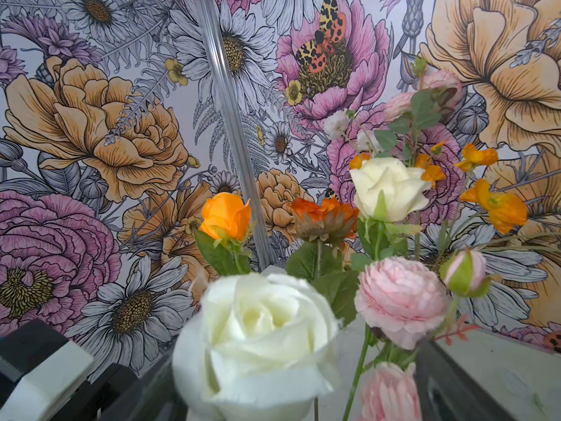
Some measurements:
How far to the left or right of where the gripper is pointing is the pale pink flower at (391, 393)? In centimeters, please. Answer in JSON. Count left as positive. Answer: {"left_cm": -5.3}
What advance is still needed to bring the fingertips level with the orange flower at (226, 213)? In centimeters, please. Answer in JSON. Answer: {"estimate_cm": 20.3}
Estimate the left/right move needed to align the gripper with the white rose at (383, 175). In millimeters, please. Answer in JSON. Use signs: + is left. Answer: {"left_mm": -73}
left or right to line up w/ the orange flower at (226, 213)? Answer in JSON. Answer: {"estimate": "left"}
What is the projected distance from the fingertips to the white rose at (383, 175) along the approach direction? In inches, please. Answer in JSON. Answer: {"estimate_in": 6.8}
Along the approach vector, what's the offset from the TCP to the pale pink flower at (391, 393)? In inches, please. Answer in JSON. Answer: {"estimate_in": 1.3}
